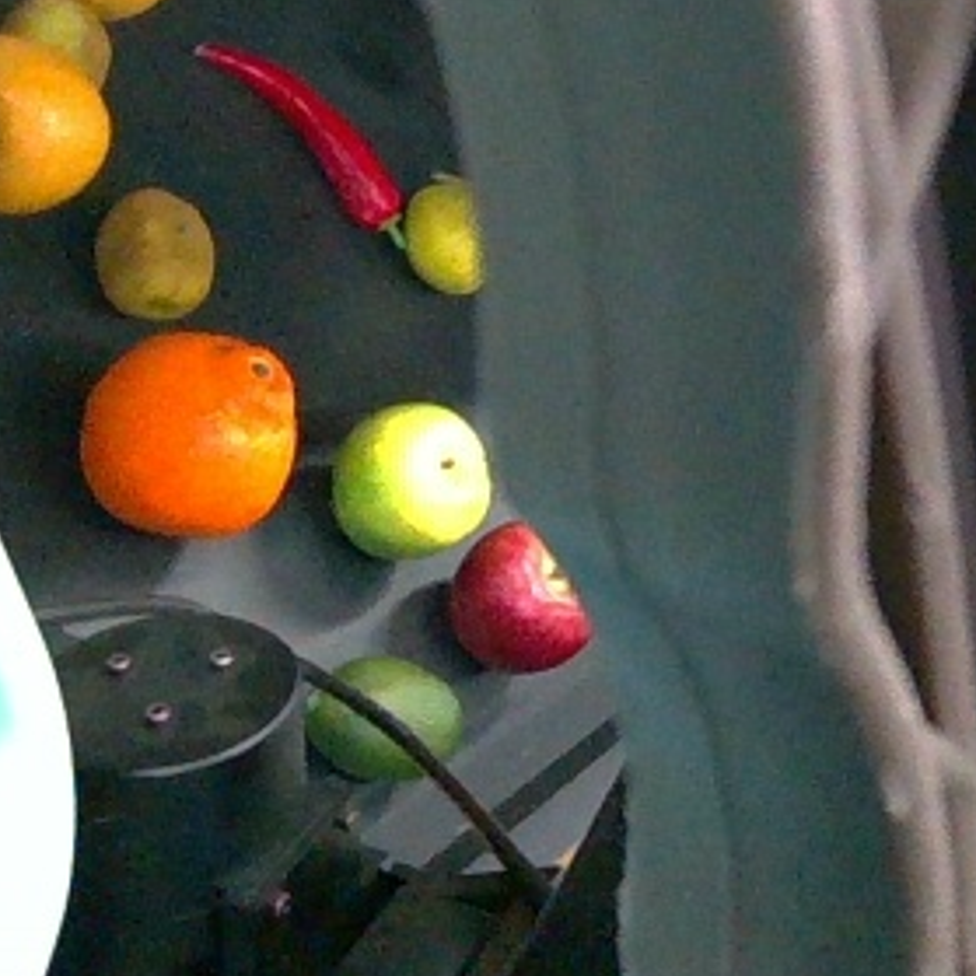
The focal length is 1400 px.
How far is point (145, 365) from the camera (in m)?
0.60
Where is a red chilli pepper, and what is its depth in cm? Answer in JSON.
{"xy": [309, 134], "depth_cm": 83.7}
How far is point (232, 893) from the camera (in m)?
0.27
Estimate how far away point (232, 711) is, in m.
0.28
